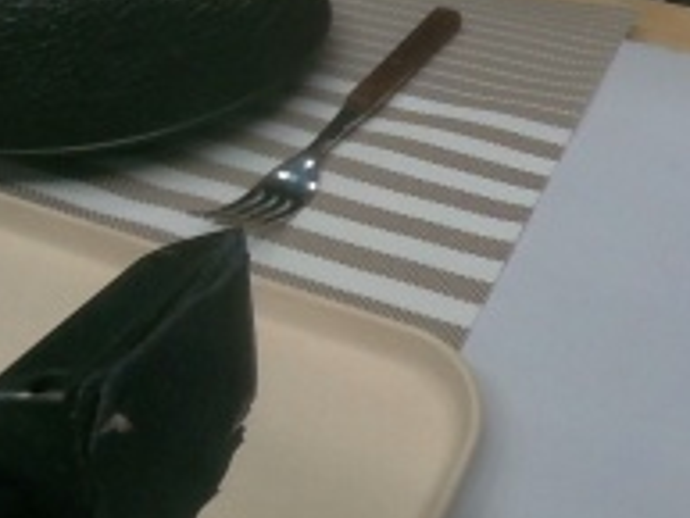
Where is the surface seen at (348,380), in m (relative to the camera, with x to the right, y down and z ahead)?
(0.002, 0.038, 0.247)

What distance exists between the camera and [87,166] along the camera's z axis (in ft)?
1.13

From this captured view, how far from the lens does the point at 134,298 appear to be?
0.08 meters

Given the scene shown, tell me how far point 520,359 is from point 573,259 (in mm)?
52

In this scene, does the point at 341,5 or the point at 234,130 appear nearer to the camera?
the point at 234,130

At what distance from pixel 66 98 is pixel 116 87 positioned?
0.02 meters

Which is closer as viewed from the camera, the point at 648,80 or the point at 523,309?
the point at 523,309

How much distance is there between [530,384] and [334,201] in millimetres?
115

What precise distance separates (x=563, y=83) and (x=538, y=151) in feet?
0.19

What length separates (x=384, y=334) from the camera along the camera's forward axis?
0.813 ft

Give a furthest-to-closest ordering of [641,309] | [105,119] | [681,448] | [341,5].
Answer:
[341,5]
[105,119]
[641,309]
[681,448]

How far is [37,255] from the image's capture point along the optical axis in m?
0.30

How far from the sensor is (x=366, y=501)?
217 millimetres

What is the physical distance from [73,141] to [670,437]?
0.814 feet

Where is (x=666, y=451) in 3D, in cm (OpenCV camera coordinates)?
(9.4, 5.7, 21.6)

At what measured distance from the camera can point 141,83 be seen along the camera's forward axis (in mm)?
378

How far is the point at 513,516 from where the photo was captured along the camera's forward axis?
209 millimetres

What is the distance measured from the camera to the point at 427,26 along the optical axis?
1.306 feet

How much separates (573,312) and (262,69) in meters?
0.19

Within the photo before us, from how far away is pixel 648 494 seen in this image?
20.7cm

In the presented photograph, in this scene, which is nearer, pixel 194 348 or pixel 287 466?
pixel 194 348

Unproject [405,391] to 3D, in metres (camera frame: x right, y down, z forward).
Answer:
(0.020, 0.041, 0.242)

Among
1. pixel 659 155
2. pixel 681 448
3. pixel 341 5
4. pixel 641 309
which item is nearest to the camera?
pixel 681 448
